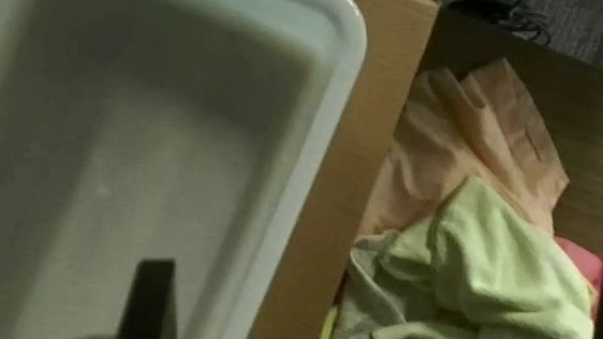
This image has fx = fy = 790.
Q1. Find the rectangular white plastic box and give the pixel.
A1. (88,166)

Q2. Find the distance between the spot at (383,218) and the camera. Answer in millimetres. Leave out the unit.
A2. 789

Q3. depth from camera for the spot at (216,247)
Answer in millimetres. Leave out the unit.
A3. 564

